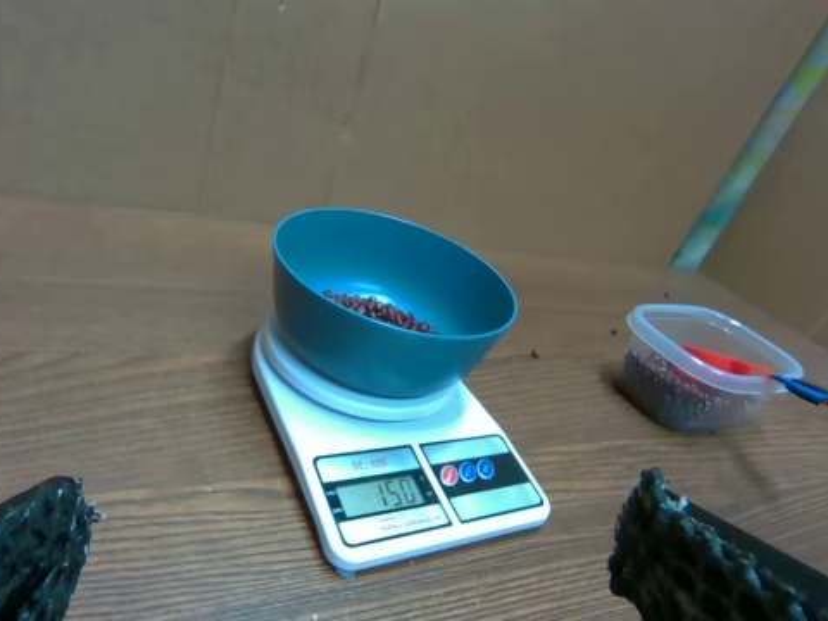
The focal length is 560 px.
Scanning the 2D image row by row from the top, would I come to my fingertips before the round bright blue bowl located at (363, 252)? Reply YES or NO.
NO.

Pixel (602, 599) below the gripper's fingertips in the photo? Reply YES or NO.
YES.

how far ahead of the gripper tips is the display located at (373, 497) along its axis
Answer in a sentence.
Along the tool axis, the display located at (373, 497) sits beyond the tool tip by 16.6 cm.

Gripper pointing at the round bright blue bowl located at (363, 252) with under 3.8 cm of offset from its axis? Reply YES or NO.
NO

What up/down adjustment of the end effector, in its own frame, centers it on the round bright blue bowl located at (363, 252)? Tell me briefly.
Move 8.3 cm down.

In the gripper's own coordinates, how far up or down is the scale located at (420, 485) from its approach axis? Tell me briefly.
You'd move 16.6 cm down.

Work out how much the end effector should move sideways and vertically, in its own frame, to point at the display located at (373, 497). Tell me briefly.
The gripper should go 0.6 cm right and 16.0 cm down.

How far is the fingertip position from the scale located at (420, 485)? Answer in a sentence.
The gap between the jaw tips and the scale located at (420, 485) is about 24.9 cm.

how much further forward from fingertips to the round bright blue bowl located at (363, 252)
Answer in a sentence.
Only counting the approach direction, the round bright blue bowl located at (363, 252) is forward of the fingertip plane by 35.5 cm.

